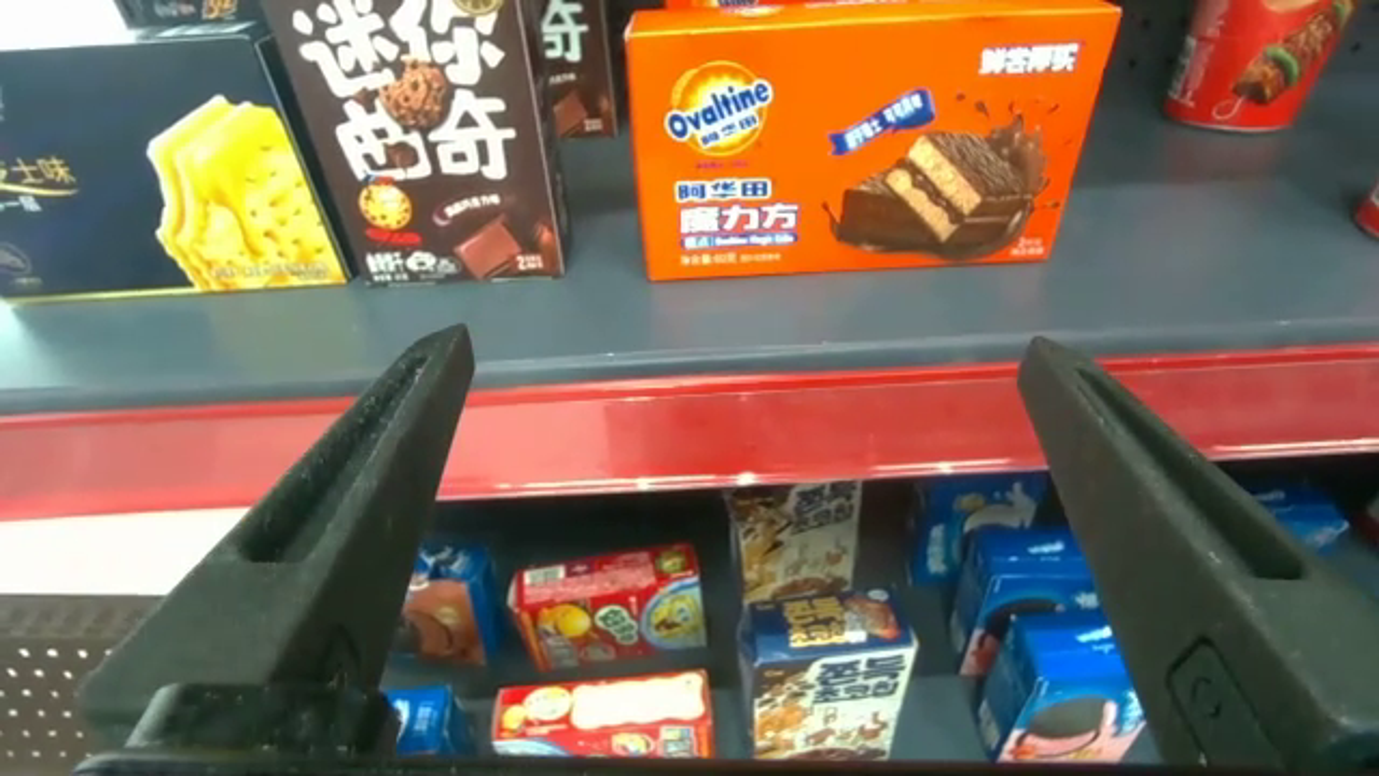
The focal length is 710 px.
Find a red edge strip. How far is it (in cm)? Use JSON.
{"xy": [677, 432], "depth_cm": 24.9}
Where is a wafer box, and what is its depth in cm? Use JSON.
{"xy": [156, 184], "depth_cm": 27.8}
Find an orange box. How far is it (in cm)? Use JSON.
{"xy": [858, 132], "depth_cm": 24.6}
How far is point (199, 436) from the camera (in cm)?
25.3
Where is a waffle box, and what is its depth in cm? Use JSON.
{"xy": [414, 74], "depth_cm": 24.2}
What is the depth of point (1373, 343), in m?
0.24
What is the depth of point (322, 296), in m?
0.30
